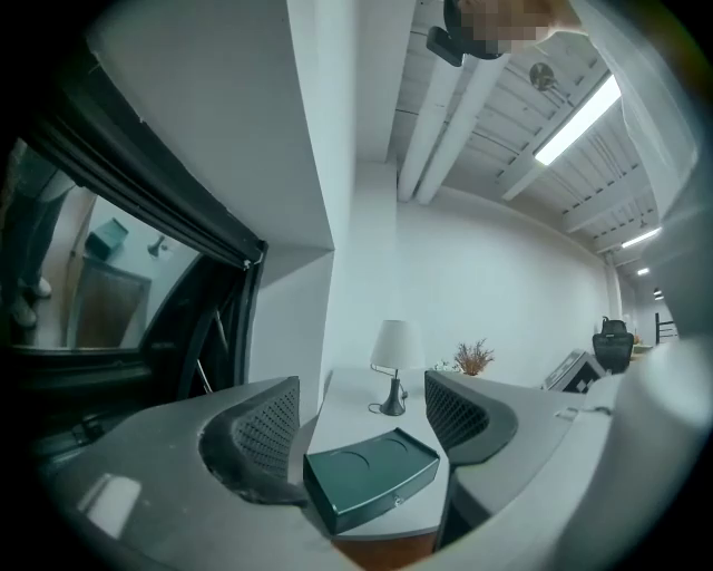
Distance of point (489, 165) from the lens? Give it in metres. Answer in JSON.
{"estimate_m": 1.33}
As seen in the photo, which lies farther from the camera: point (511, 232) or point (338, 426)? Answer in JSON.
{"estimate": "point (511, 232)"}
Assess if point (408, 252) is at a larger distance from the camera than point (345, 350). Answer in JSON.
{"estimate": true}
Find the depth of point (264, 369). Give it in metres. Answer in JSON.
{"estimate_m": 0.53}
